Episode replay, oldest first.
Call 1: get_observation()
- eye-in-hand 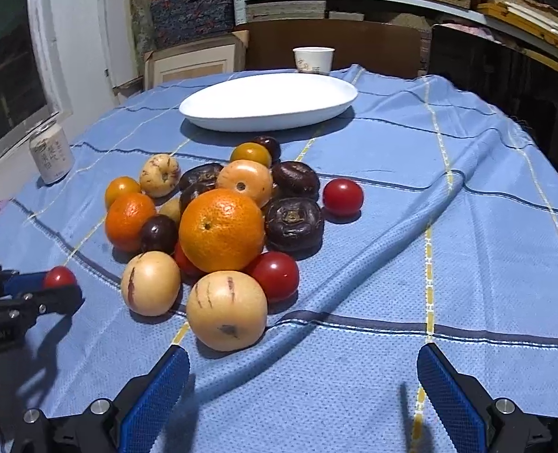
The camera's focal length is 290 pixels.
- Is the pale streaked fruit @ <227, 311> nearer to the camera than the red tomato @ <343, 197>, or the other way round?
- the pale streaked fruit
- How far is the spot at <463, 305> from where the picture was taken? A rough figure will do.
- 0.15 m
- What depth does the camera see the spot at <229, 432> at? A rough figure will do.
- 0.11 m
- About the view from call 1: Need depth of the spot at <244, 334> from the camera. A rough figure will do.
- 0.13 m
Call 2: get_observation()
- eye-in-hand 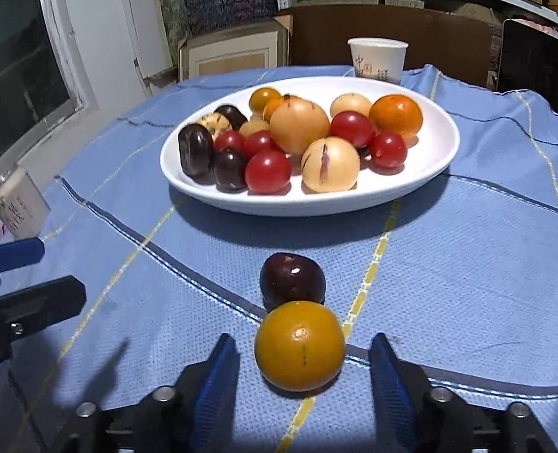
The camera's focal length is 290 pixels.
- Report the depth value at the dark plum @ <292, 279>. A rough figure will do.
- 0.12 m
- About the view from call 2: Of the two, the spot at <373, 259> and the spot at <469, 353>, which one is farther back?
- the spot at <373, 259>
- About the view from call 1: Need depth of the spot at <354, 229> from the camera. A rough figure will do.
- 0.21 m
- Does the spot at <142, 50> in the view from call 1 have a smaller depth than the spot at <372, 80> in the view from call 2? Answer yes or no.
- no
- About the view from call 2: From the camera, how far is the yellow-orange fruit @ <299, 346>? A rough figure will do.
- 0.10 m
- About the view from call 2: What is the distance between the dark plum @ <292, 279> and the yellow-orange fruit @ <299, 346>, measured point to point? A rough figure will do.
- 0.03 m
